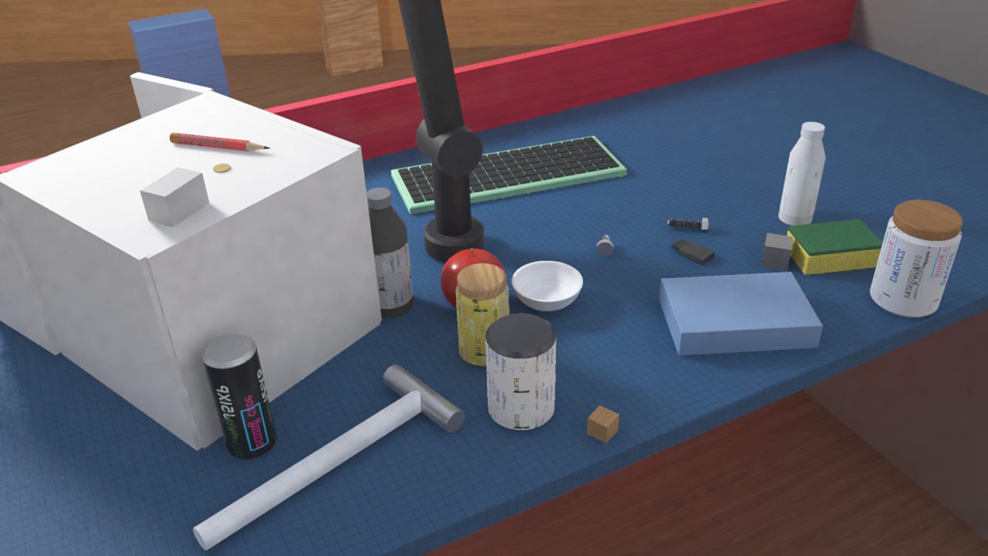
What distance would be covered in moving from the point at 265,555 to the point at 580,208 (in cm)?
72.1

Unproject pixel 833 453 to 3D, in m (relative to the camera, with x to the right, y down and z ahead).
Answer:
(0.836, 0.433, 2.177)

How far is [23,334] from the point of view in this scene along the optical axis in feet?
3.65

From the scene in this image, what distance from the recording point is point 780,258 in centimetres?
118.9

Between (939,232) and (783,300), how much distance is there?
19.1 centimetres

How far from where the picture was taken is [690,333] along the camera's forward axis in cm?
103.7

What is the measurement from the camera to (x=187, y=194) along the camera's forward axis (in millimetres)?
860

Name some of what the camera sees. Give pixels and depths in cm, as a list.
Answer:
- can [240, 395]: 88.0 cm
- bolt [691, 224]: 127.8 cm

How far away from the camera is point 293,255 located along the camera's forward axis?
957mm

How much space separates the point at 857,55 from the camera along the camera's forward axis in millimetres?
1827

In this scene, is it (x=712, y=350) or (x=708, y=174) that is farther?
(x=708, y=174)

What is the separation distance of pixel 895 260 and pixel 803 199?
0.21 meters

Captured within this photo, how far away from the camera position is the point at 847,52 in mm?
1845

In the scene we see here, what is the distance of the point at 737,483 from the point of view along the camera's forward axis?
2107mm

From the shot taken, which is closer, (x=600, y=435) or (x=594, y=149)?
(x=600, y=435)

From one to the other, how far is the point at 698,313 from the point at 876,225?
1.309 ft

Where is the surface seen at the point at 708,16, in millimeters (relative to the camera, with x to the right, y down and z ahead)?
(413, -502, 1697)

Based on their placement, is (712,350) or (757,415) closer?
(712,350)
